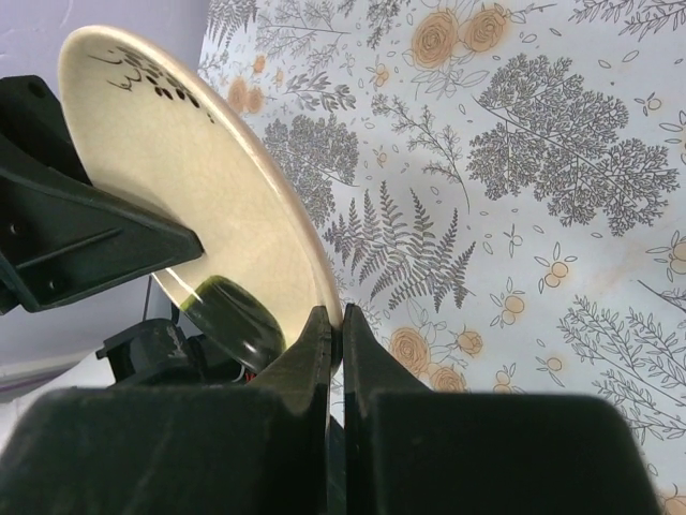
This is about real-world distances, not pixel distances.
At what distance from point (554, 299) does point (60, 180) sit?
269 mm

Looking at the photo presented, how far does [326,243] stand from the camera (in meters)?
0.401

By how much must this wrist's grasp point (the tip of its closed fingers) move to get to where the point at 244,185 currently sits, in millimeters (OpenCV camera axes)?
(-36, -48, 11)

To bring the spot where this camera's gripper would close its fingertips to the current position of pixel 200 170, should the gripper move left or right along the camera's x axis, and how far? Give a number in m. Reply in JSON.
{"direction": "left", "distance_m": 0.056}

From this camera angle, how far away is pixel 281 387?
3.07 inches

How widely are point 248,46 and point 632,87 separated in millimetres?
401

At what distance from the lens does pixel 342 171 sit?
38.1 centimetres

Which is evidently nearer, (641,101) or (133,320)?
(641,101)

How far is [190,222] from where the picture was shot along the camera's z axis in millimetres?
195

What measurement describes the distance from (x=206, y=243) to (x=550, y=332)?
0.208m

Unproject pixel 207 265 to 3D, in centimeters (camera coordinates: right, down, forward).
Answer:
(-6.8, 0.2, 20.9)

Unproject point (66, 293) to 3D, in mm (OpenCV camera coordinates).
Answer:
(-133, 15, 200)

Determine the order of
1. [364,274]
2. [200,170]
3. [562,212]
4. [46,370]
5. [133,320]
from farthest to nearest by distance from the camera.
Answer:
[133,320] > [46,370] > [364,274] > [562,212] > [200,170]

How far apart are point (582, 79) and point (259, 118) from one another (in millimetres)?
332

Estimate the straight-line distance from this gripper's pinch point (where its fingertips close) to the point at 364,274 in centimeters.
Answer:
21.9

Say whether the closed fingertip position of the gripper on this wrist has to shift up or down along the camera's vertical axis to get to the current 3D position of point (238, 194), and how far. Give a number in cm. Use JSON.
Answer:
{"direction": "up", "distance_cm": 4.6}

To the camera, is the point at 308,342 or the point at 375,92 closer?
the point at 308,342

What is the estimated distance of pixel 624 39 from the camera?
0.223 metres

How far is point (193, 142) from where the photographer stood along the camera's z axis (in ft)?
0.526

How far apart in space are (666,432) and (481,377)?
0.104 m

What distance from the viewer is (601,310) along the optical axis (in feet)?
0.779

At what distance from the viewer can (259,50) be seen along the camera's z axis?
1.522 ft

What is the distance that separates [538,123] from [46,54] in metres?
0.549

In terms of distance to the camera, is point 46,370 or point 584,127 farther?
point 46,370

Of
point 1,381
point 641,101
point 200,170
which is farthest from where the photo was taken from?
point 1,381

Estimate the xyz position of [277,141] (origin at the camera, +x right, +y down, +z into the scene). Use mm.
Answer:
(-71, -129, 450)

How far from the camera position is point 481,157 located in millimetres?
284
